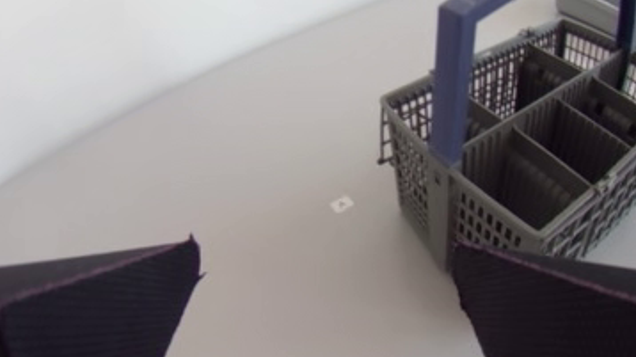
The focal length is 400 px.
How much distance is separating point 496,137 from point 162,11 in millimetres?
520

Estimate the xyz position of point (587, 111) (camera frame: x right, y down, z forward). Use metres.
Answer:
(0.213, -0.050, 0.265)

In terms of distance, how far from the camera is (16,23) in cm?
43.6

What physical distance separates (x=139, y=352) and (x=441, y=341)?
237mm

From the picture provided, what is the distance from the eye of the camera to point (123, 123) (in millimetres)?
572

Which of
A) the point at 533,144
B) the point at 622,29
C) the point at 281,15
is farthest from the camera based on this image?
the point at 281,15

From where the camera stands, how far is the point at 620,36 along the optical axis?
0.827 ft

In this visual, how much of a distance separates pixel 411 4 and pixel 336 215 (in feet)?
1.553

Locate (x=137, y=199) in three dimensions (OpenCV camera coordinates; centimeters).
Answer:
(-21.0, 2.7, 43.8)

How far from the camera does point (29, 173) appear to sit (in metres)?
0.543

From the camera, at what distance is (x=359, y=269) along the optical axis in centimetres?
31.8

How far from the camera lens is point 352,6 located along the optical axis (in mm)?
691

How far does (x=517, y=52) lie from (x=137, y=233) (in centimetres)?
41.1

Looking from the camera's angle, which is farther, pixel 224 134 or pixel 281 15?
pixel 281 15

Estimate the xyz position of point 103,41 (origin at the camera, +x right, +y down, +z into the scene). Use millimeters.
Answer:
(-327, -202, 525)

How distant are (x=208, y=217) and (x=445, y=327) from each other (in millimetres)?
247

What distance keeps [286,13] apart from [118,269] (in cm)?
64.8

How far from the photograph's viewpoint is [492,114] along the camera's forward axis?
0.822 ft

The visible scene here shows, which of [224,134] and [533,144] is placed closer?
[533,144]

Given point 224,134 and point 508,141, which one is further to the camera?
point 224,134

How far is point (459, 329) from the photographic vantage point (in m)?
0.262

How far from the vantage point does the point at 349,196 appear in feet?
1.232

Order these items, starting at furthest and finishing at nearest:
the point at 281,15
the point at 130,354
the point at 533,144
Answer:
the point at 281,15 > the point at 533,144 > the point at 130,354
